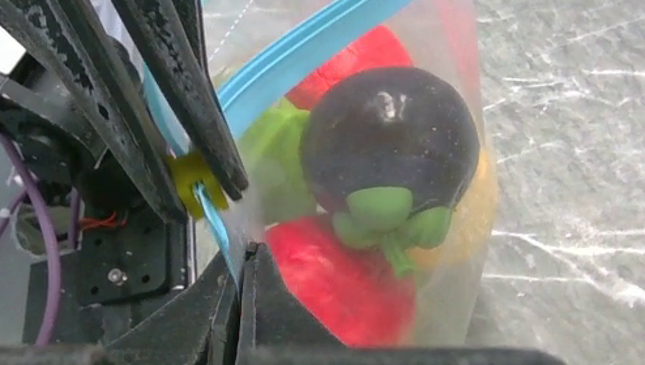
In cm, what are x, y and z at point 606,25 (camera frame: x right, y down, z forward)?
(21.5, -12.0, 45.2)

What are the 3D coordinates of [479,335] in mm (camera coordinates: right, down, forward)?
(91, 90, 342)

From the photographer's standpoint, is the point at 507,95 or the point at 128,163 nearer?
the point at 128,163

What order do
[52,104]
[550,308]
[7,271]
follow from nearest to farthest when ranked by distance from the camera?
1. [52,104]
2. [550,308]
3. [7,271]

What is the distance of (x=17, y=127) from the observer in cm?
32.4

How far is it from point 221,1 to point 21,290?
330mm

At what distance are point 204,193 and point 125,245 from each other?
32.5 cm

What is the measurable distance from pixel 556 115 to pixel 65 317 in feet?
1.239

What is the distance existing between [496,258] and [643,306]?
8.1cm

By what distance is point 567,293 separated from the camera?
34.6 cm

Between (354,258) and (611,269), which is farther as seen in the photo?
(611,269)

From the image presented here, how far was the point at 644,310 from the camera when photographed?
1.097 ft

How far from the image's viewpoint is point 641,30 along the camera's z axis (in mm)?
442

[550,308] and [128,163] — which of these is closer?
[128,163]

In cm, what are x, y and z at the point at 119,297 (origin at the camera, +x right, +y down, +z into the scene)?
(-14.3, 8.1, 38.6)

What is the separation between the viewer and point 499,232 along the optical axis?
0.375 meters

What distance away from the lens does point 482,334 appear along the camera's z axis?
1.121 feet

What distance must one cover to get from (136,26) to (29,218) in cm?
40.1

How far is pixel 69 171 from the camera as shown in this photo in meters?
0.345

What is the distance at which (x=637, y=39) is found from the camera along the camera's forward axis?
43.9 centimetres

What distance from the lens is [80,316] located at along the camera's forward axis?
0.389 meters

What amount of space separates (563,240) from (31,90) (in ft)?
1.097

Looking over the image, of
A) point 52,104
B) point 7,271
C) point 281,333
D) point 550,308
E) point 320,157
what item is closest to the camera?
point 281,333
